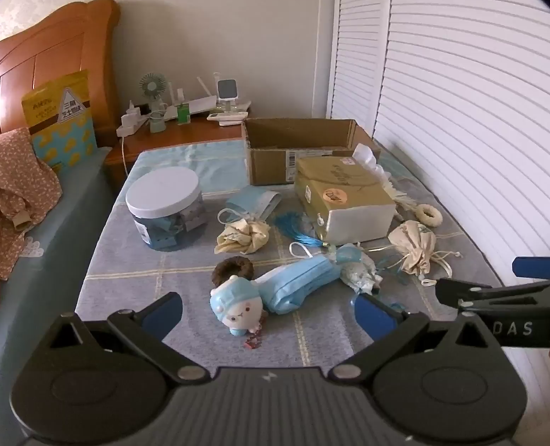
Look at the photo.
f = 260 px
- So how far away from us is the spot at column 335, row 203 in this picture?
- That's 29.7 cm.
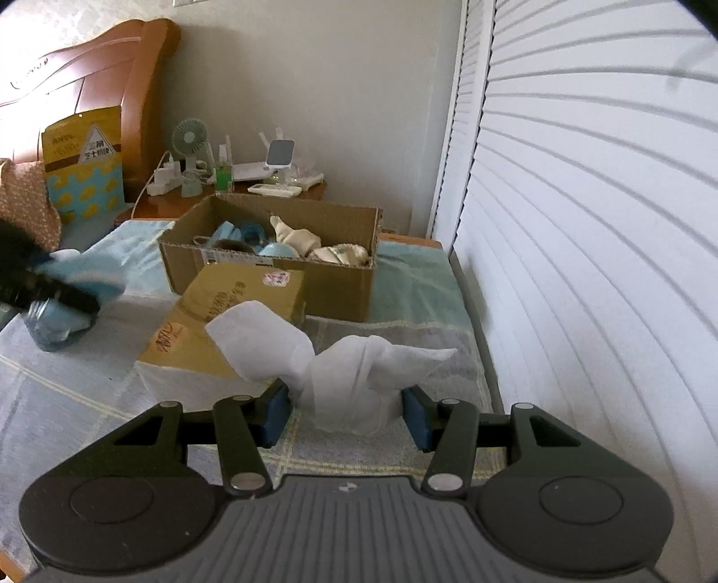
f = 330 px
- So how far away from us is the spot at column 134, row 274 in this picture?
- That's 37.3 cm.
